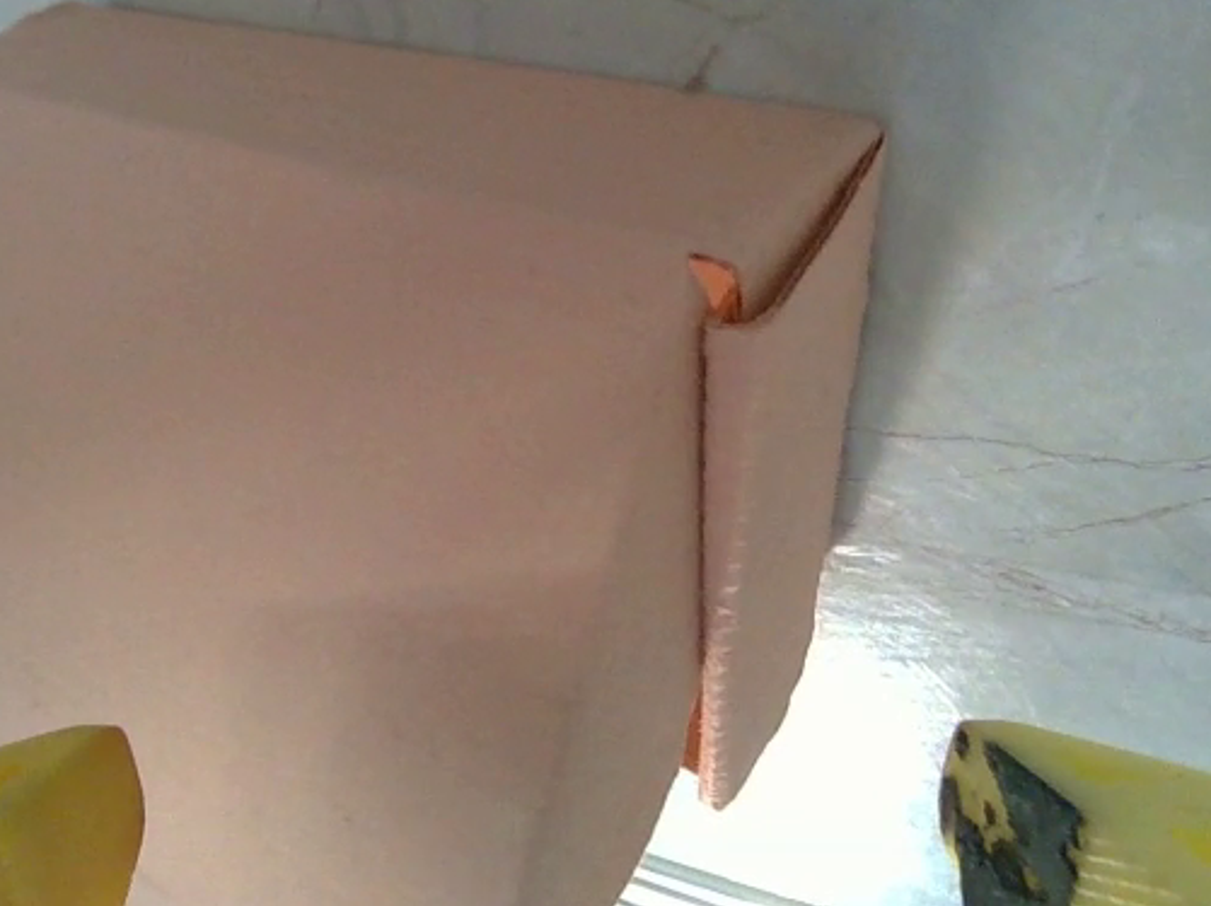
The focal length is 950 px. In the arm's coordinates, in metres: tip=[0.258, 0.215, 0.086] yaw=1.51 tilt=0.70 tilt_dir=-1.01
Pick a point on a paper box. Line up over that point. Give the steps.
Paper box: pixel (293, 438)
Going straight down, the gripper lands at: (638, 625)
Error right in the image ≈ -0.047 m
Error up in the image ≈ 0.004 m
Image right, in the arm's axes = (cos(yaw), sin(yaw)) = (cos(1.51), sin(1.51)) = (0.061, 0.998)
Image up, in the arm's axes = (-sin(yaw), cos(yaw)) = (-0.998, 0.061)
Move = error right × image right + error up × image up = -0.047 × (0.061, 0.998) + 0.004 × (-0.998, 0.061) = (-0.007, -0.047) m
Target = tip + move = (0.258, 0.215) + (-0.007, -0.047) = (0.251, 0.168) m
Distance to move = √((-0.007)² + (-0.047)²) = 0.048 m
Lined up before the move (within 0.02 m)? 0.048 ≥ 0.02, so no
